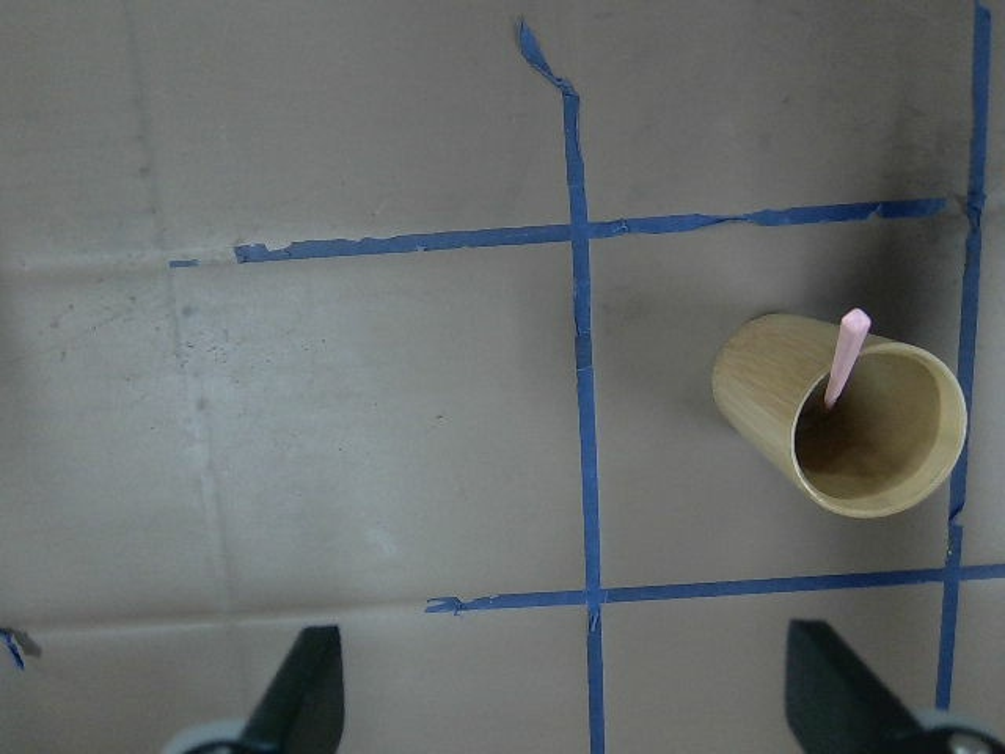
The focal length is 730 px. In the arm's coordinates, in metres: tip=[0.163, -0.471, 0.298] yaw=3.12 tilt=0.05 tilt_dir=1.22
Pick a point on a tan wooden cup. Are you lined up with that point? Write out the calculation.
Tan wooden cup: pixel (873, 456)
Where the gripper would land: (533, 404)
Gap right in the picture ≈ 0.177 m
Gap up in the picture ≈ -0.016 m
Picture right, in the arm's axes = (cos(yaw), sin(yaw)) = (cos(3.12), sin(3.12)) = (-1.000, 0.022)
Picture up, in the arm's axes = (-sin(yaw), cos(yaw)) = (-0.022, -1.000)
Move = gap right · picture right + gap up · picture up = 0.177 · (-1.000, 0.022) + (-0.016) · (-0.022, -1.000) = (-0.177, 0.020) m
Goal = tip + move = (0.163, -0.471) + (-0.177, 0.020) = (-0.014, -0.451) m
Distance to move = √((-0.177)² + 0.020²) = 0.178 m
Lined up (within 0.02 m)? 0.178 ≥ 0.02, so no
